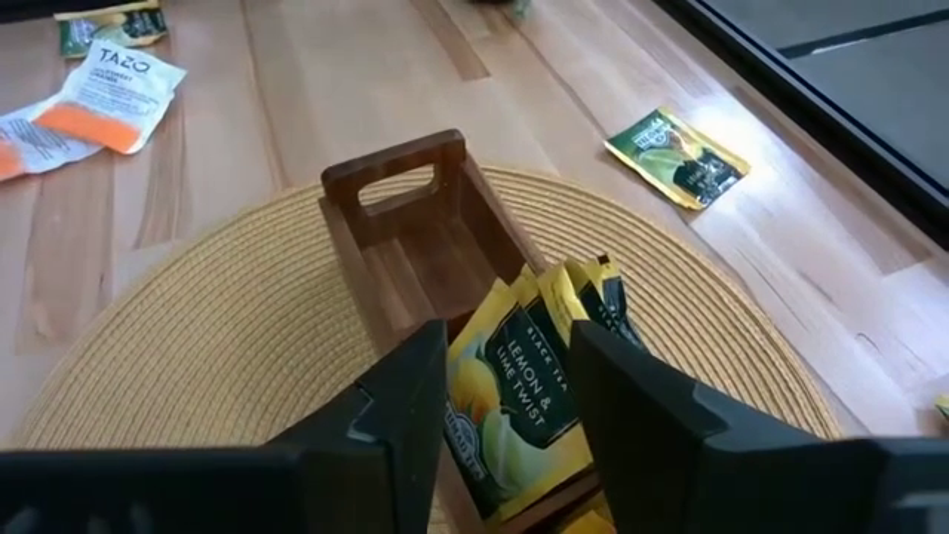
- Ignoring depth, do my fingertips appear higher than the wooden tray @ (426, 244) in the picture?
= no
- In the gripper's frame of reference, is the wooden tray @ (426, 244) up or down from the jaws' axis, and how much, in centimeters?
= 3 down
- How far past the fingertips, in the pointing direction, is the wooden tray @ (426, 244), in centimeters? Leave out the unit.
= 16
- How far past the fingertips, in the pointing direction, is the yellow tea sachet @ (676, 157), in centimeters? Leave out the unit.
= 22
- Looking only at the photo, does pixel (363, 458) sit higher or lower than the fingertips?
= lower
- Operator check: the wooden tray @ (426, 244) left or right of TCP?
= left
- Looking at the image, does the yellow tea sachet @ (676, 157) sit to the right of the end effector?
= yes
